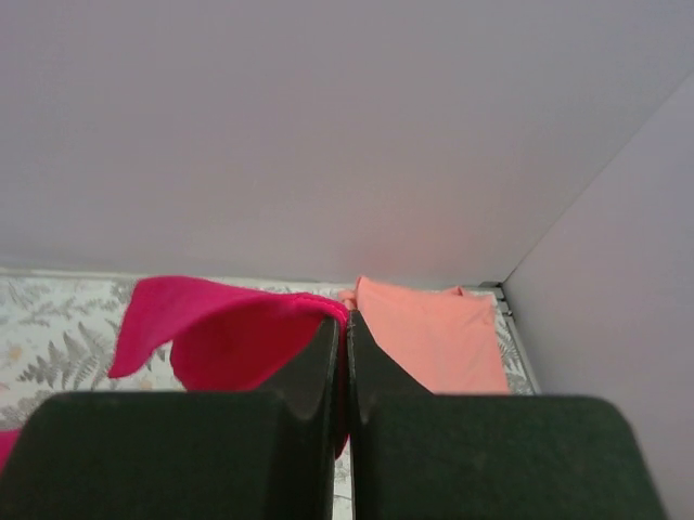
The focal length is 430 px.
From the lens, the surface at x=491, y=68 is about 17.0in away.
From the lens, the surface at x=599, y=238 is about 22.6in away.
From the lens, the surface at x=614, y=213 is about 21.7in away.
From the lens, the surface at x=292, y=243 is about 23.7in away.
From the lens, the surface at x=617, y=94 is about 18.6in away.
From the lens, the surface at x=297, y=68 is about 16.1in away.
